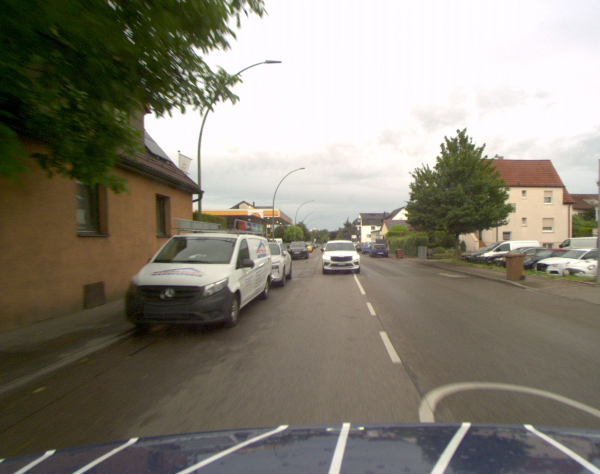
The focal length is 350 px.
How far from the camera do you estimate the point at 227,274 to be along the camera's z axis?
7097mm

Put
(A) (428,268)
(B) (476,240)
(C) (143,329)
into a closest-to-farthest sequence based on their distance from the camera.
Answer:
(C) (143,329) → (A) (428,268) → (B) (476,240)

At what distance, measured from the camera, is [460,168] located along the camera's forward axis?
21875 mm

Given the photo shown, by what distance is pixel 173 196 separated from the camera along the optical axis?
45.5 feet

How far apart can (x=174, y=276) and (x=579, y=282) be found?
13370mm

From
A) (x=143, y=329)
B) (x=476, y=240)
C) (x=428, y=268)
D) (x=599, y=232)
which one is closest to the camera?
(x=143, y=329)

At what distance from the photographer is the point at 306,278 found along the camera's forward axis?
54.7ft

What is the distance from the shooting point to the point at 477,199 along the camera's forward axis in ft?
69.3

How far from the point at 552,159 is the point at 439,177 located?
76.3 ft

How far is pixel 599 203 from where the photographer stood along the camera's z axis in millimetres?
11202

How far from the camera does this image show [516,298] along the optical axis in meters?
10.1

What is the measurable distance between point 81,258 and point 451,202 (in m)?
23.9

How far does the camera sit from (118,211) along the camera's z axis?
34.2 ft

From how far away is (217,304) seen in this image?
21.0 ft

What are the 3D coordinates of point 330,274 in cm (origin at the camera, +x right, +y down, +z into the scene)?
(167, 192, 1790)

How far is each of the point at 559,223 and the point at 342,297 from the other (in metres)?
34.2

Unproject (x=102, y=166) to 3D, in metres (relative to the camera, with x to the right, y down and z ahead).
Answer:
(-3.26, -1.18, 6.58)

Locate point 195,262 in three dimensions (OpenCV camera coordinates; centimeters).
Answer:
(-206, 53, 762)

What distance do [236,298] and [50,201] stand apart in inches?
170

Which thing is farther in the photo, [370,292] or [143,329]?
[370,292]

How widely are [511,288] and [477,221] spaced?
1314 centimetres

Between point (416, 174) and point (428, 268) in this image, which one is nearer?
point (428, 268)

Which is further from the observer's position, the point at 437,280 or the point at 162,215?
the point at 437,280
